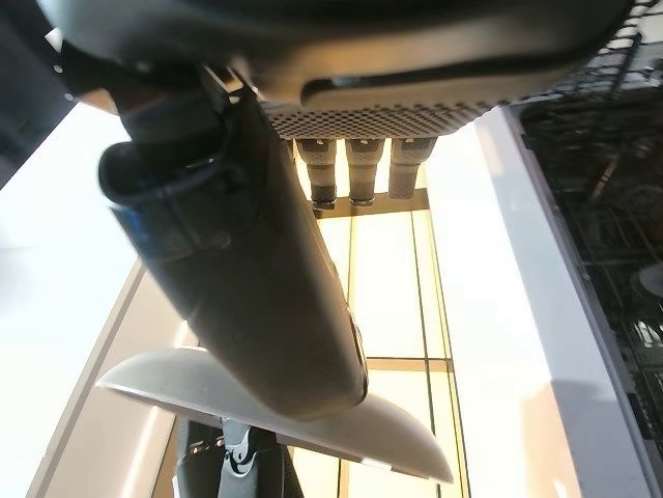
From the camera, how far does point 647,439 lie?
21.8 centimetres

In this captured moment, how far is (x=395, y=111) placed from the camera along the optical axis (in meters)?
0.072

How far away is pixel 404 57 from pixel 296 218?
0.033m

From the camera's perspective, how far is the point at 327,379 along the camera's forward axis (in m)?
0.092

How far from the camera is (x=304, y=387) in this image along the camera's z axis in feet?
0.301

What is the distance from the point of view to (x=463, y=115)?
0.069 meters

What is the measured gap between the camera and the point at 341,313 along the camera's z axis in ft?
0.278

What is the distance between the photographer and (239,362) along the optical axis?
0.080m

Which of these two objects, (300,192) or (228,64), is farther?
(300,192)

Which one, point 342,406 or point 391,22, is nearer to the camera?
point 391,22

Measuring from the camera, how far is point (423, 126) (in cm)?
8.4

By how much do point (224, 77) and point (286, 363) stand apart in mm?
66

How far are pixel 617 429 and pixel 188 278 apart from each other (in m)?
0.309

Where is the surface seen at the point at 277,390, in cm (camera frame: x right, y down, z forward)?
(-1.6, 3.8, 9.1)

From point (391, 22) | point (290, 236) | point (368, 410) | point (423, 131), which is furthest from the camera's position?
point (368, 410)

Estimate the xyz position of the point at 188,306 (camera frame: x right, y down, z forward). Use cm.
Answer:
(-3.1, 1.0, 6.7)

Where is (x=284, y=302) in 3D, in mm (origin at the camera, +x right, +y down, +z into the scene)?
(-11, 10, 70)

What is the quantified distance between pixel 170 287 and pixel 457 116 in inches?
2.87

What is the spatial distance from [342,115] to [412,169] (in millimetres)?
81

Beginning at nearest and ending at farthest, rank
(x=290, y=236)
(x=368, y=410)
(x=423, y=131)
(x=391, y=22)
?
(x=391, y=22) < (x=290, y=236) < (x=423, y=131) < (x=368, y=410)

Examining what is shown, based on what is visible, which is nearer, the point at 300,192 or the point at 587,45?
the point at 587,45

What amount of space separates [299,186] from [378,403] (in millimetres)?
130

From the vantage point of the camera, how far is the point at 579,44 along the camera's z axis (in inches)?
1.71
